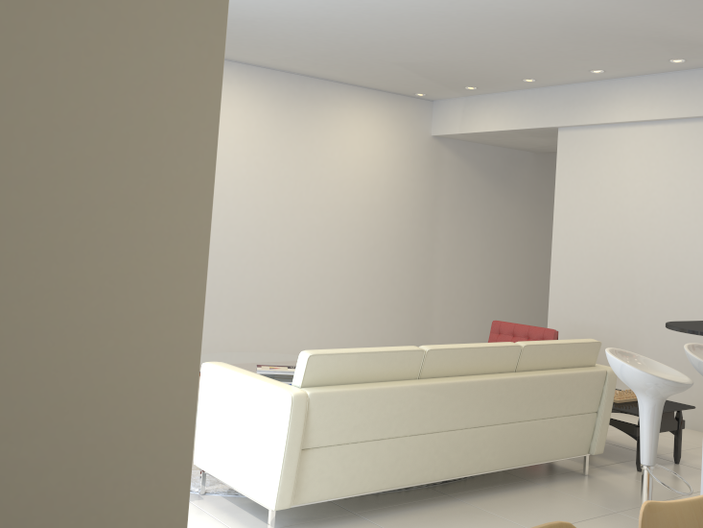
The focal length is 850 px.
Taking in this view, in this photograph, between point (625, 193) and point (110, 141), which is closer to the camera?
point (110, 141)

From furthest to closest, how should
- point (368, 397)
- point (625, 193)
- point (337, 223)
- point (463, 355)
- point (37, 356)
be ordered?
point (337, 223)
point (625, 193)
point (463, 355)
point (368, 397)
point (37, 356)

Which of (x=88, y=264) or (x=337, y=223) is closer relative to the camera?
(x=88, y=264)

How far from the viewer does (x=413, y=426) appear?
15.5ft

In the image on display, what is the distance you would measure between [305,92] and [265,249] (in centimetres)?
175

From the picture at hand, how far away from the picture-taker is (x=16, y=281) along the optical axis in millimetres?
1925

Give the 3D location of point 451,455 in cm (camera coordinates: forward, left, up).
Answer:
(497, -57, -109)

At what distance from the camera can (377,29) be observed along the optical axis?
6.79m

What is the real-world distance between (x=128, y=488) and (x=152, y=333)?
0.37 meters

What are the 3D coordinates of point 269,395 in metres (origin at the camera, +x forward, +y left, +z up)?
(4.36, 0.41, -0.65)

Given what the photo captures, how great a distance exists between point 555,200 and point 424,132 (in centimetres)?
211

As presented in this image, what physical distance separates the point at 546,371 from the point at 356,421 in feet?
4.93

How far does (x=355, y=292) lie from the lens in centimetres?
974

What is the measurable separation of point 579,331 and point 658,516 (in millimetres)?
6422

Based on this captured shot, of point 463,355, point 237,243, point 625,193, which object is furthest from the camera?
point 237,243

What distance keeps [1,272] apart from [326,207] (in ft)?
24.8

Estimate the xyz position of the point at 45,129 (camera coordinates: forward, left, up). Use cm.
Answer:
(193, 69, 30)

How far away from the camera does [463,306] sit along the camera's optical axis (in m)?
10.8

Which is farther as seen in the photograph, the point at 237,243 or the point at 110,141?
the point at 237,243

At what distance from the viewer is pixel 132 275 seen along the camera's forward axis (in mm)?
2078

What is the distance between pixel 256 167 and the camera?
8.87 metres

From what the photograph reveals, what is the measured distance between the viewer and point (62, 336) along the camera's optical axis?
6.54 ft

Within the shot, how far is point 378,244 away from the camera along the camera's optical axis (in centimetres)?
988
